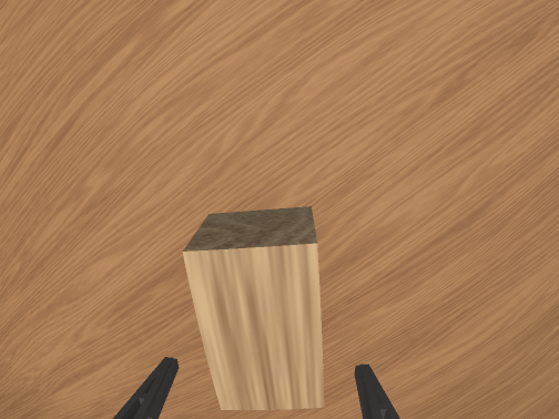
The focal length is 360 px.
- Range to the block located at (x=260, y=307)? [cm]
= 17
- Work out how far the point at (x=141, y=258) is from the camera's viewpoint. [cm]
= 23
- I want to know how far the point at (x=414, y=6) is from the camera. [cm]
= 18
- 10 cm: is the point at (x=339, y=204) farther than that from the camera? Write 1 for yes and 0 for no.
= 1
